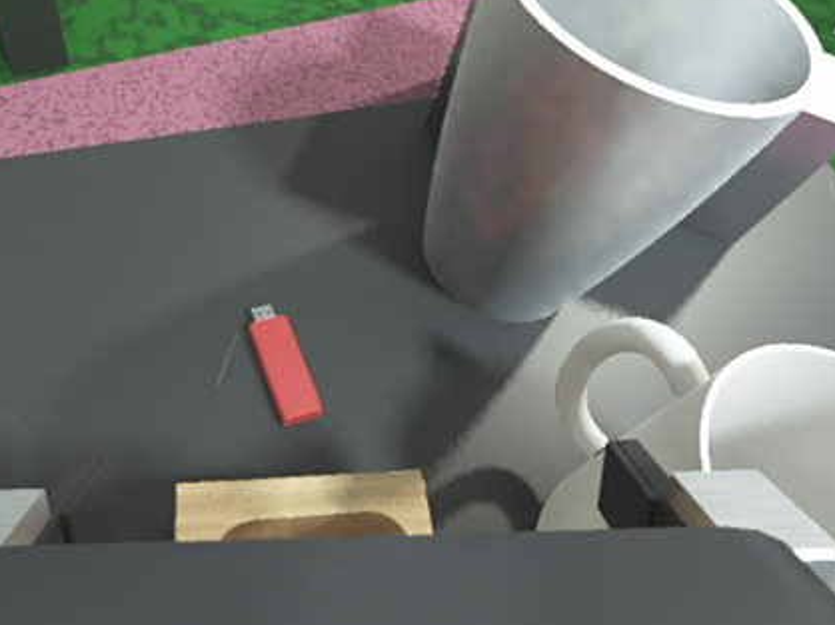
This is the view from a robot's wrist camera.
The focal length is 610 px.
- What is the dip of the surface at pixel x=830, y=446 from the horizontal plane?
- ~89 degrees
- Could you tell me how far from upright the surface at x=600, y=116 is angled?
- ~2 degrees
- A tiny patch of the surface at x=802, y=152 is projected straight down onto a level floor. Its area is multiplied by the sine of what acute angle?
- ~0 degrees
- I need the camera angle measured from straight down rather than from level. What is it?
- ~37 degrees
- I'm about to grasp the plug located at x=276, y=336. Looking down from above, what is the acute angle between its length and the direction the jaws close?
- ~69 degrees
